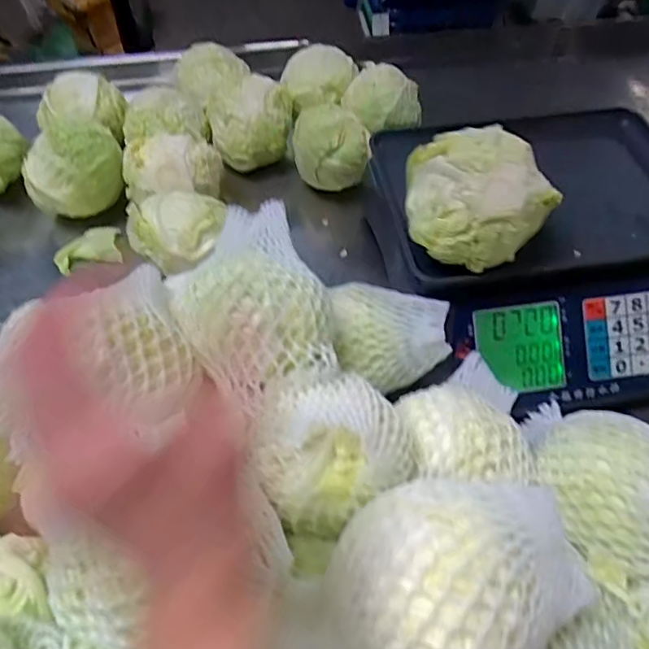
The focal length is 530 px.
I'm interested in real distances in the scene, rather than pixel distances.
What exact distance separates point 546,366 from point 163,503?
0.431 metres

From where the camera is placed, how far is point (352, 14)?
1784mm

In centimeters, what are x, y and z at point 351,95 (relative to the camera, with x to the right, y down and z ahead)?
(3.8, -31.7, 74.0)

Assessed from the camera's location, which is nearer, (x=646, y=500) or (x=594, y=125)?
(x=646, y=500)

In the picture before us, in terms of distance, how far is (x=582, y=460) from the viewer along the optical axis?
0.411 meters

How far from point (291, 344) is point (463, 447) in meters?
0.156

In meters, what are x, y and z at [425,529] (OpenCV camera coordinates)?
(0.058, 0.118, 0.306)

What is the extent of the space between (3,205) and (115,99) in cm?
22.2

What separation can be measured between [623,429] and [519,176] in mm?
223

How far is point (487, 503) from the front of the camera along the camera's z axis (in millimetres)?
323

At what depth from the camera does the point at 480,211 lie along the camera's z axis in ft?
1.452

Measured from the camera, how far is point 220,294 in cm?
40.6

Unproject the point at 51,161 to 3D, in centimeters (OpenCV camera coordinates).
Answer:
(-33.0, -19.7, 64.7)

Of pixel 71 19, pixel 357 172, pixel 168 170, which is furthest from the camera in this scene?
pixel 71 19

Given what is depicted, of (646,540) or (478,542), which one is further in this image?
(646,540)

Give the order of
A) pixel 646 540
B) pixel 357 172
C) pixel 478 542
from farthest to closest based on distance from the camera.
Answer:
pixel 357 172, pixel 646 540, pixel 478 542

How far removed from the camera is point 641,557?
37.6 centimetres

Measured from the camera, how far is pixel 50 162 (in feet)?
2.118

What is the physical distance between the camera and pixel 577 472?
408mm

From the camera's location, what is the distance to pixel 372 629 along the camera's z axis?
0.291 m

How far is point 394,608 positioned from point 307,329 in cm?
20.1

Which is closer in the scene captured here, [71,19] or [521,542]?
[521,542]

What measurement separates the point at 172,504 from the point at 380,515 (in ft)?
0.534
